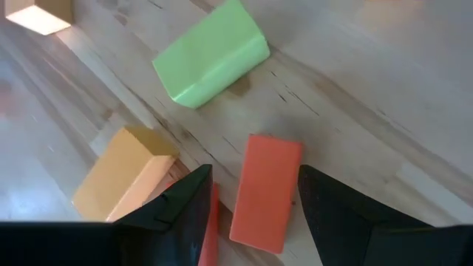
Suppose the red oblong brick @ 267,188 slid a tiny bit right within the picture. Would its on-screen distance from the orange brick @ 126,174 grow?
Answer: Yes
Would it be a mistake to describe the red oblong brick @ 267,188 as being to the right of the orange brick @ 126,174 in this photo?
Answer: No
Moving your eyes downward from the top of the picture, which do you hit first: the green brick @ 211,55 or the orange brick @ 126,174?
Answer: The green brick
